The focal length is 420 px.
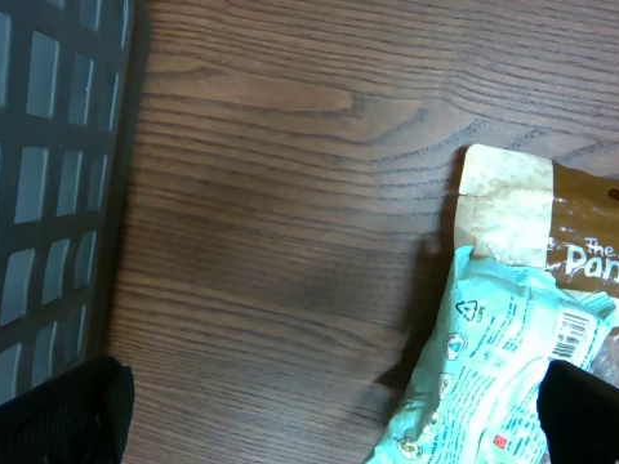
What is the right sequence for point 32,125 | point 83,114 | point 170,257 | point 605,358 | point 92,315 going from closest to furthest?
point 32,125 → point 83,114 → point 605,358 → point 92,315 → point 170,257

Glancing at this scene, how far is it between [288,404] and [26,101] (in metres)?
0.199

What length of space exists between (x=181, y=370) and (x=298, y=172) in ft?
0.453

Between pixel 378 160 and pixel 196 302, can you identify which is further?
pixel 196 302

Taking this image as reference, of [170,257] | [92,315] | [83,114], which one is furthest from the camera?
[170,257]

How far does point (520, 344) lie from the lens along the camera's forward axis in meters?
0.179

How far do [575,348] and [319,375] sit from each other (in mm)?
134

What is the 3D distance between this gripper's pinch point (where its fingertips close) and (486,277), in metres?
0.115

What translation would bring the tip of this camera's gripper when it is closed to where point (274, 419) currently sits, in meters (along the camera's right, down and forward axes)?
(-0.024, 0.078, 0.156)

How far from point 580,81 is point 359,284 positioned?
158 mm

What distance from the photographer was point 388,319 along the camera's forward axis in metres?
0.236

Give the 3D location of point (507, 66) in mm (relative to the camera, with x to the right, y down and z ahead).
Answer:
(103, -87, 214)

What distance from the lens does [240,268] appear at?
0.242 meters

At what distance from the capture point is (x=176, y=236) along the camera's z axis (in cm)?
24.5

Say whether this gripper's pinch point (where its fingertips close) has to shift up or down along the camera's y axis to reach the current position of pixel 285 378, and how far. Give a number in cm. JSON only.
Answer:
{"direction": "down", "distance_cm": 5.2}

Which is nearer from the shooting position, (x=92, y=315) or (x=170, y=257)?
(x=92, y=315)

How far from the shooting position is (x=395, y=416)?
0.204m

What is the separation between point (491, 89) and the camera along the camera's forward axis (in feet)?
0.708

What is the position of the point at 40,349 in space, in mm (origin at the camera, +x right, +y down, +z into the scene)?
(-110, 48, 175)

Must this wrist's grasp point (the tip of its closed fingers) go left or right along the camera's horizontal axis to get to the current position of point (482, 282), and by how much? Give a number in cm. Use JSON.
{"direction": "right", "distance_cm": 7.3}

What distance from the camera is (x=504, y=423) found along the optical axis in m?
0.192

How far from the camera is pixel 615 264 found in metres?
0.187

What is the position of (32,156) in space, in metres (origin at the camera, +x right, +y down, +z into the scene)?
(-0.093, -0.025, 0.143)

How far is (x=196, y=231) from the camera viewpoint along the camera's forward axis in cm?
24.3

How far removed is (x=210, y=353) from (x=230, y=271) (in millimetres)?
52

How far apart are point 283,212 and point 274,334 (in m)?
0.072

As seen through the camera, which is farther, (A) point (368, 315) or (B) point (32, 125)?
(A) point (368, 315)
